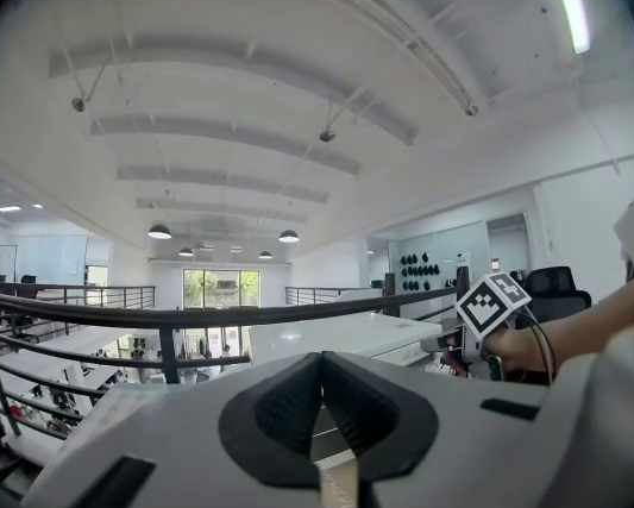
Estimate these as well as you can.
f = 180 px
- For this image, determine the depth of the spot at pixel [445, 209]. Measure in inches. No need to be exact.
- 91 in.
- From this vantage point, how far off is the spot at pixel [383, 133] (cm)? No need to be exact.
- 258 cm.
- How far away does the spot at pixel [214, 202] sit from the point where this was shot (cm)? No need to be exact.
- 454 cm.
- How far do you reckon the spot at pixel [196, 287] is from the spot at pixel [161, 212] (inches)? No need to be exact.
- 101 in.
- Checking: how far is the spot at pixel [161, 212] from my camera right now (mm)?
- 4181 mm.
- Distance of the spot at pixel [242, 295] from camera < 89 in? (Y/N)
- N.
